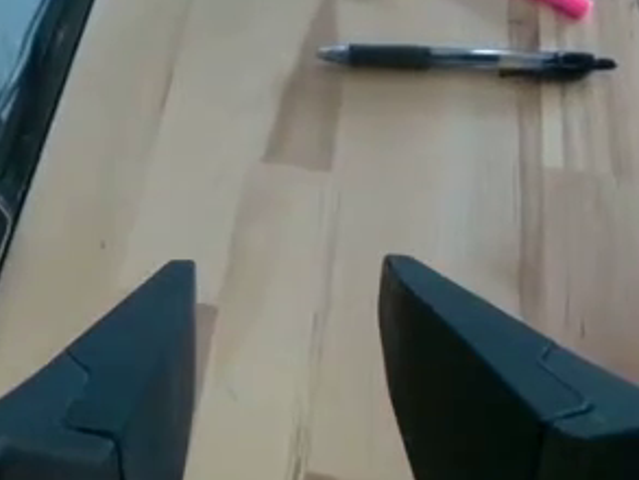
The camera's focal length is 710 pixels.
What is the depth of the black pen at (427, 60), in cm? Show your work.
Real span ≈ 13.9 cm
Edge pixels: (319, 56), (613, 67)
Span in the image = √((613 - 319)² + (67 - 56)²) = 294 px
Depth = focal length × real span / span in the image = 710 × 13.9 / 294 = 33.6 cm
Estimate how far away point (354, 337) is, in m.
0.283
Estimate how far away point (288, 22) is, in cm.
35.6
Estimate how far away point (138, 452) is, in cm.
6.4
